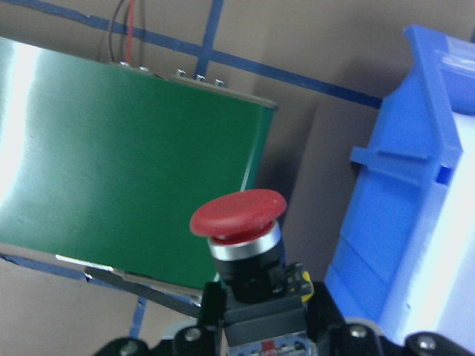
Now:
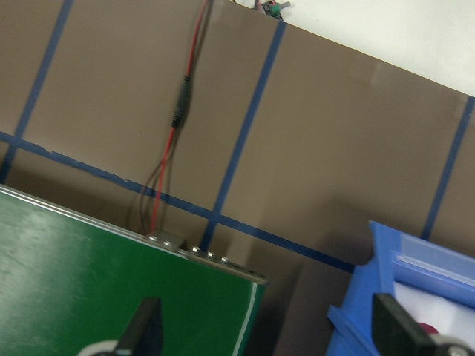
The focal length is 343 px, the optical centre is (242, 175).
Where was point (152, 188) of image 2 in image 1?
[123, 23]
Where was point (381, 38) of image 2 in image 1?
out of view
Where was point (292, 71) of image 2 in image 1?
out of view
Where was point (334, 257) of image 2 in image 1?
[356, 91]
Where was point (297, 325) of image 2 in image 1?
[316, 176]
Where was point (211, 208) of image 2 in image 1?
[200, 43]
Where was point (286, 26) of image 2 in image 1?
out of view
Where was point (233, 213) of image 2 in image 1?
[228, 46]
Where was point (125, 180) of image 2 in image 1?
[87, 15]
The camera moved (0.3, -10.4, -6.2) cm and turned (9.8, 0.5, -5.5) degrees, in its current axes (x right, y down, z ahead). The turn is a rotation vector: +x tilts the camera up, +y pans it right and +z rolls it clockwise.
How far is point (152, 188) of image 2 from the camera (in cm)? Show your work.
Same point in image 1: (123, 23)
Lens distortion: small
Corrected for the turn = (123, 23) rotated by (-9.8, -0.5, 5.5) degrees = (138, 78)
Shift in y = 78 - 188 = -110 px
Pixels from centre = 78 - 175 = -97 px
Depth = (focal length * move down - pixels from centre * move ahead) / shift = (343 * (-10.4) - (-97) * (-6.2)) / (-110) = (-3567.2 - 601.4) / (-110) = -4168.6 / (-110) = 37.9 cm
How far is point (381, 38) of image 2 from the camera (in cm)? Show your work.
Same point in image 1: out of view, so can't triangulate
Depth ~ 43.3 cm
